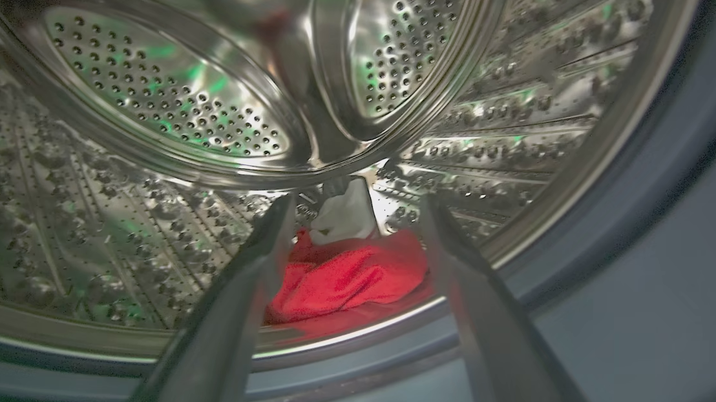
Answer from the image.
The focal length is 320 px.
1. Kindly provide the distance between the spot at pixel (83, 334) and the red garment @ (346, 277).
About 0.150 m.
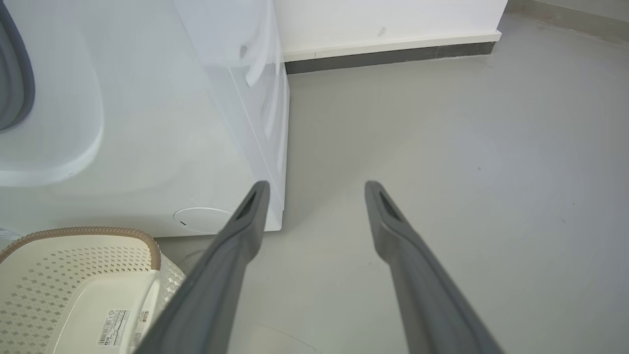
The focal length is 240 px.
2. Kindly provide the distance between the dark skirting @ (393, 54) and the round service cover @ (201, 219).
About 0.751 m.
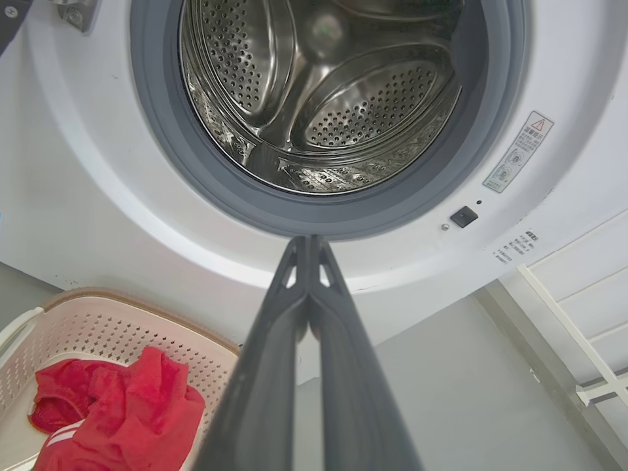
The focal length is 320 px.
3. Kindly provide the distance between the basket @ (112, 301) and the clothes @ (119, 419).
About 0.136 m.
